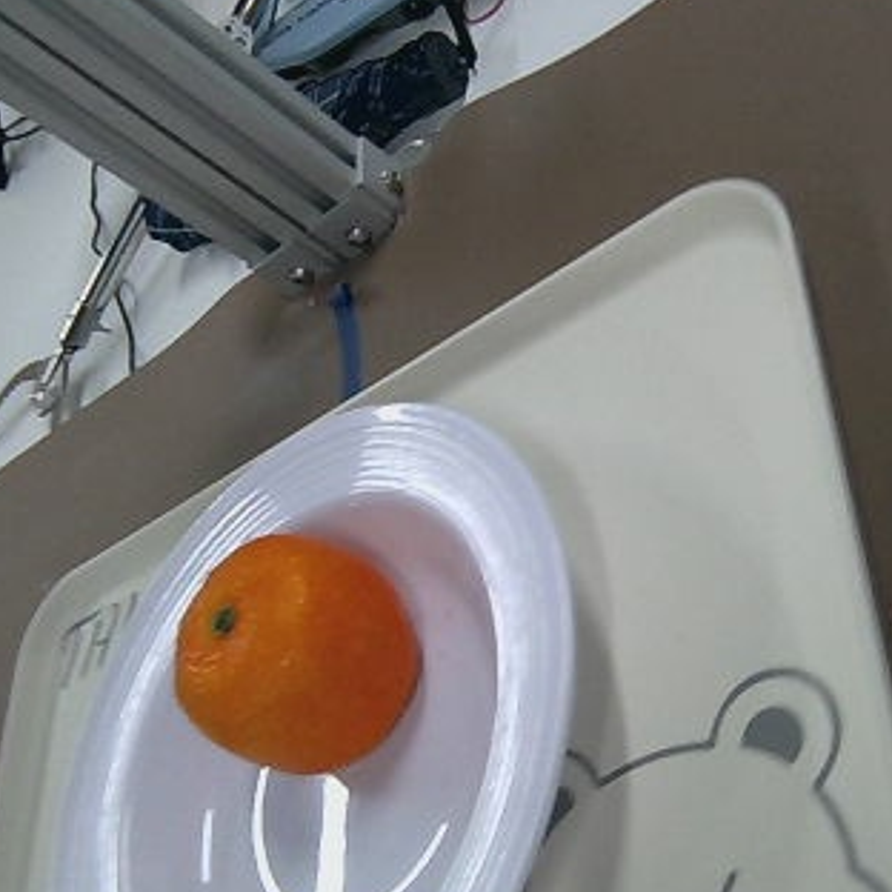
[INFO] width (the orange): 72 mm
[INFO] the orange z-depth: 379 mm
